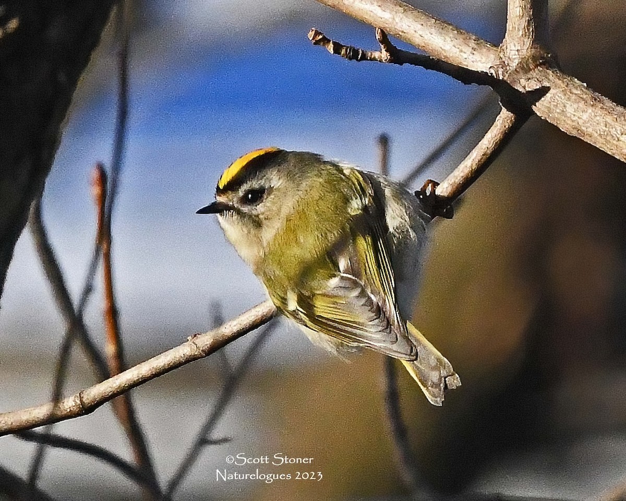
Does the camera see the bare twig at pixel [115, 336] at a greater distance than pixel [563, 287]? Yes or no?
No.
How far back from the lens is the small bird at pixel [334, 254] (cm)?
Roughly 27.8 cm.
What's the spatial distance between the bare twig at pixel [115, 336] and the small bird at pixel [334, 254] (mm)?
Roughly 59 mm.
